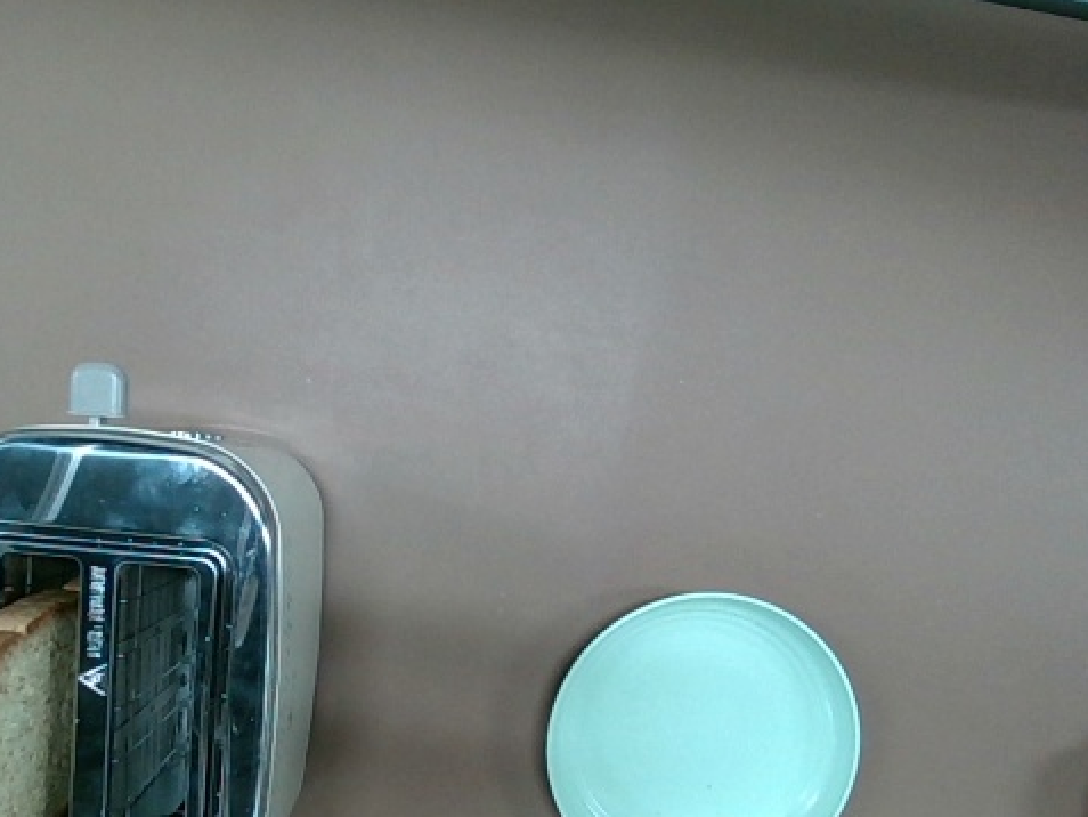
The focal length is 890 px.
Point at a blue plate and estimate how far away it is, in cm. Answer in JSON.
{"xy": [705, 717], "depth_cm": 56.9}
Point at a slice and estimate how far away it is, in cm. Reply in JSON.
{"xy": [1, 713], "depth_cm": 35.7}
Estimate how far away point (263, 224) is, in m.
0.542
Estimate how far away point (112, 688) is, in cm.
38.8
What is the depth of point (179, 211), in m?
0.541
